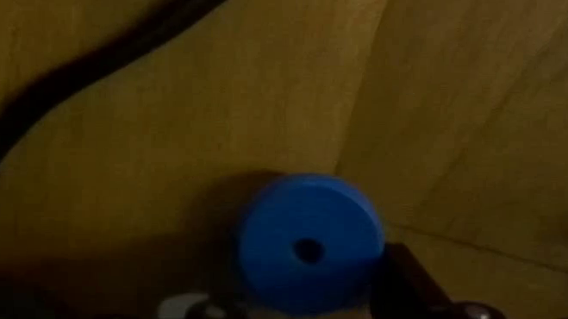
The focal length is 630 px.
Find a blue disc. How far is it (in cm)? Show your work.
Position in the image: (308, 229)
Opposite edges: (276, 309), (340, 179)
Size in the image = sqrt((340 - 276)^2 + (309 - 179)^2) = 145 px
True size ≈ 3.8 cm
Distance from the camera = focal length * true size / size in the image = 630 * 3.8 / 145 = 16.5 cm
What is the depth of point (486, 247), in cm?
16.9
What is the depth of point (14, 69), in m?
0.181
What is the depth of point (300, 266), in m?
0.163
